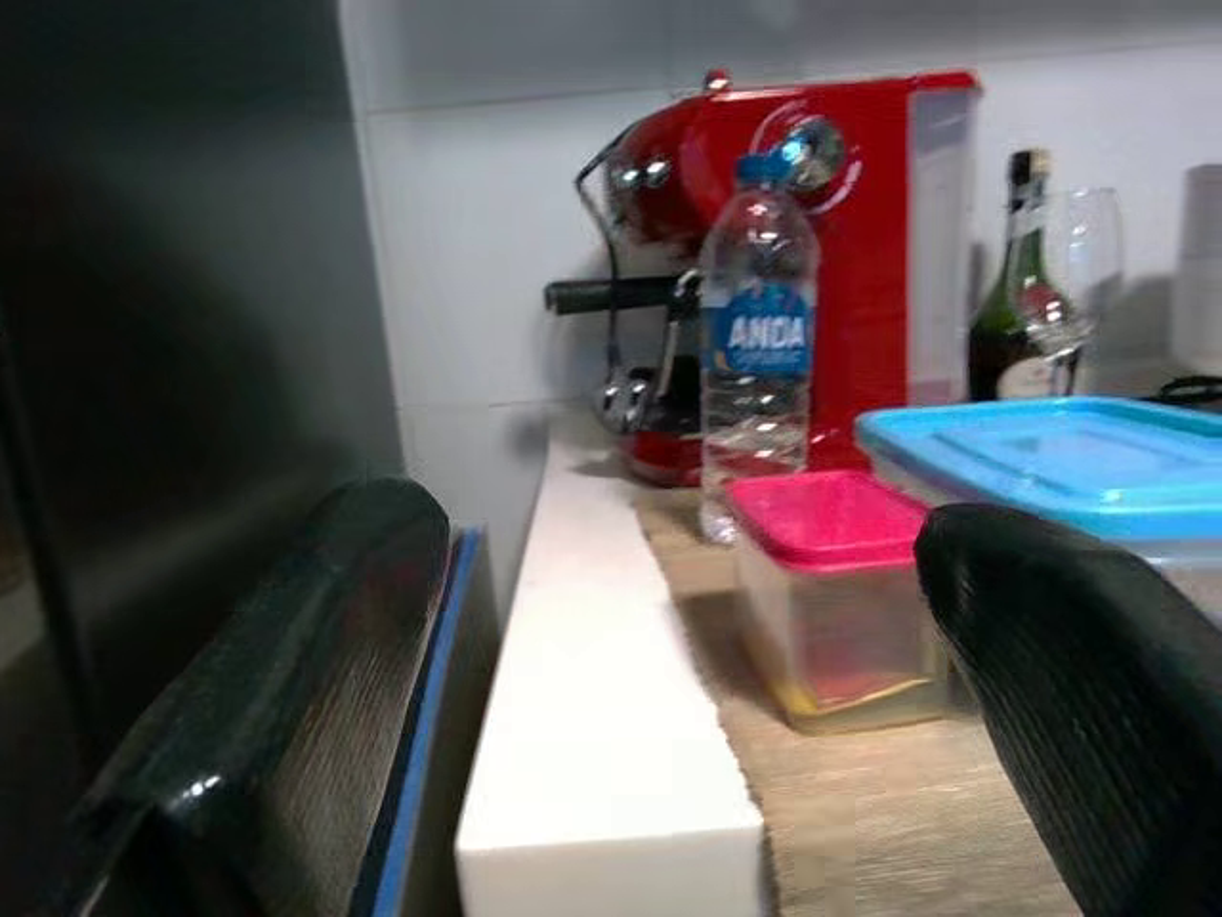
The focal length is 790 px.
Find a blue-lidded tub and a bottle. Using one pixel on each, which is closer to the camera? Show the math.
Blue-lidded tub: at (1121, 469), depth ≈ 25.4 cm
Bottle: at (760, 249), depth ≈ 40.9 cm
Compare the depths: 25.4 < 40.9
Closer: blue-lidded tub
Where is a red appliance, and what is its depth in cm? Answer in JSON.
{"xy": [881, 148], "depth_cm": 51.0}
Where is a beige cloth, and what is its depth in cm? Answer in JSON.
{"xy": [902, 820], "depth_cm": 22.1}
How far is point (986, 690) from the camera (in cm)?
8.6
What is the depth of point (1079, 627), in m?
0.070
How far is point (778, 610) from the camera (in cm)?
25.8
